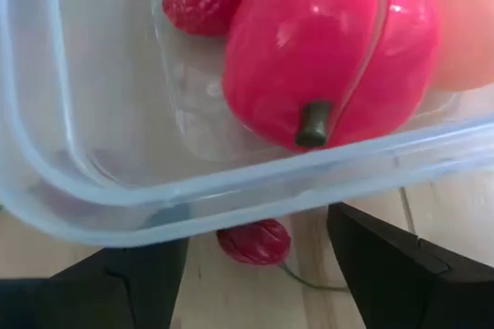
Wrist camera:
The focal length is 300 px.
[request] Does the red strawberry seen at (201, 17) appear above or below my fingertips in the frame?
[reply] In the frame, the red strawberry seen at (201, 17) is above the fingertips.
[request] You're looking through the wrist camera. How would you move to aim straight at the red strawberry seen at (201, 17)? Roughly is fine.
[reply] Move 24 millimeters to the left and 67 millimeters up to align with the red strawberry seen at (201, 17).
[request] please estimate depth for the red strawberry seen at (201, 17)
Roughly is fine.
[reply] Close to 105 millimeters.
